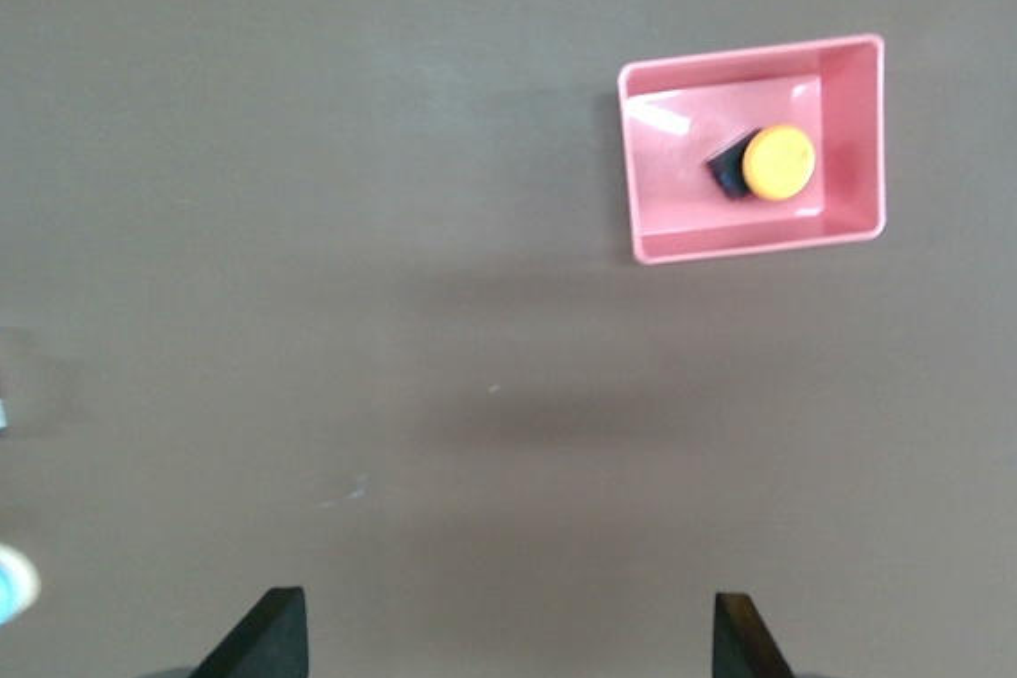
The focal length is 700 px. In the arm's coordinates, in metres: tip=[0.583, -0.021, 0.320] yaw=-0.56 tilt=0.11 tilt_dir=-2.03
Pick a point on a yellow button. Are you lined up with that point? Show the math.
Yellow button: pixel (779, 158)
Spot straight below the gripper: (536, 342)
Error right in the image ≈ 0.134 m
Error up in the image ≈ 0.116 m
Image right, in the arm's axes = (cos(yaw), sin(yaw)) = (cos(-0.56), sin(-0.56)) = (0.847, -0.531)
Image up, in the arm's axes = (-sin(yaw), cos(yaw)) = (0.531, 0.847)
Move = error right × image right + error up × image up = 0.134 × (0.847, -0.531) + 0.116 × (0.531, 0.847) = (0.175, 0.027) m
New position = tip + move = (0.583, -0.021) + (0.175, 0.027) = (0.758, 0.006) m
Length of the move = √(0.175² + 0.027²) = 0.177 m
Lined up (within 0.02 m)? 0.177 ≥ 0.02, so no
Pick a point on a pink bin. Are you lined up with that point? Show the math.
Pink bin: pixel (687, 104)
Spot straight below the gripper: (536, 342)
Error right in the image ≈ 0.099 m
Error up in the image ≈ 0.154 m
Image right, in the arm's axes = (cos(yaw), sin(yaw)) = (cos(-0.56), sin(-0.56)) = (0.847, -0.531)
Image up, in the arm's axes = (-sin(yaw), cos(yaw)) = (0.531, 0.847)
Move = error right × image right + error up × image up = 0.099 × (0.847, -0.531) + 0.154 × (0.531, 0.847) = (0.166, 0.078) m
New position = tip + move = (0.583, -0.021) + (0.166, 0.078) = (0.749, 0.057) m
Length of the move = √(0.166² + 0.078²) = 0.183 m
Lined up (within 0.02 m)? 0.183 ≥ 0.02, so no
